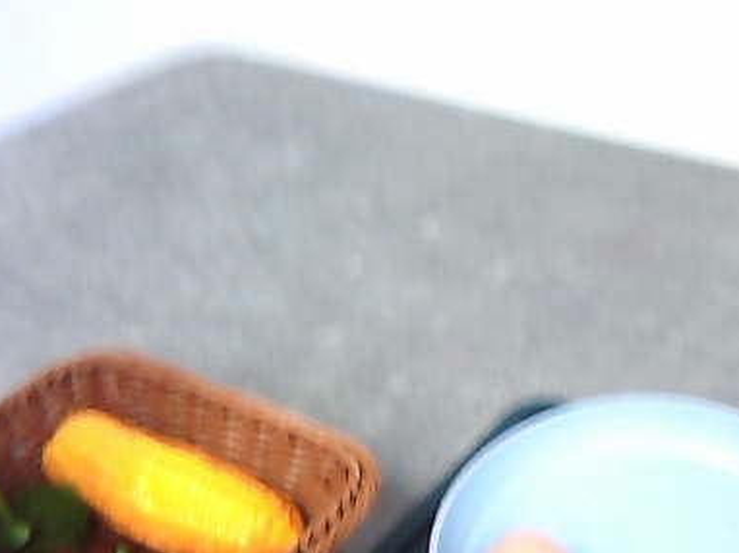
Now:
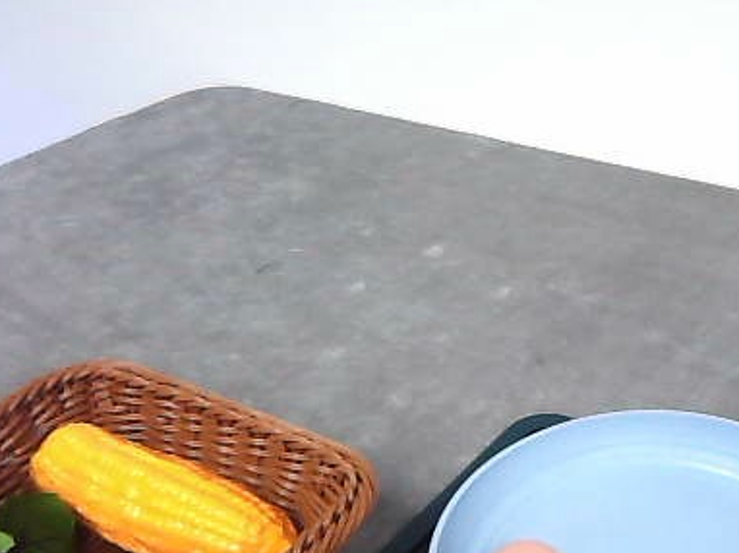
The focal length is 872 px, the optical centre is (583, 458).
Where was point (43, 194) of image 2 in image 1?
[39, 169]
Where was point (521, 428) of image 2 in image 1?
[519, 411]
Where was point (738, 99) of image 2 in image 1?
[735, 74]
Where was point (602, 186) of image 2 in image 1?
[599, 161]
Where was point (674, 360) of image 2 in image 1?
[669, 344]
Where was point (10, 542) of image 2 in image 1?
[27, 534]
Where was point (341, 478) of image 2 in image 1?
[345, 471]
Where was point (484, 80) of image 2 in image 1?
[480, 50]
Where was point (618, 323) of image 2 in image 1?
[614, 306]
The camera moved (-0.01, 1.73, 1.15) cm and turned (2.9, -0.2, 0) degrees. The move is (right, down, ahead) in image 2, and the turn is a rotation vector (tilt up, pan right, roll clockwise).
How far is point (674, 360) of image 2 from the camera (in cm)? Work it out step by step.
In image 1: (669, 344)
Lens distortion: small
Without the rotation = (669, 344) rotated by (-2.9, 0.2, 0) degrees = (672, 389)
Shift in y = 389 - 360 = 29 px
Pixels from centre = 389 - 458 = -69 px
Depth = (focal length × move down - pixels from centre × move ahead) / shift = (872 × 1.73 - (-69) × 1.15) / 29 = (1508.56 - (-79.35)) / 29 = 1587.91 / 29 = 54.8 cm
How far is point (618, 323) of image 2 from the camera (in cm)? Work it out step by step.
In image 1: (614, 306)
Lens distortion: small
Without the rotation = (614, 306) rotated by (-2.9, 0.2, 0) degrees = (617, 351)
Shift in y = 351 - 323 = 28 px
Pixels from centre = 351 - 458 = -107 px
Depth = (focal length × move down - pixels from centre × move ahead) / shift = (872 × 1.73 - (-107) × 1.15) / 28 = (1508.56 - (-123.05)) / 28 = 1631.61 / 28 = 58.3 cm
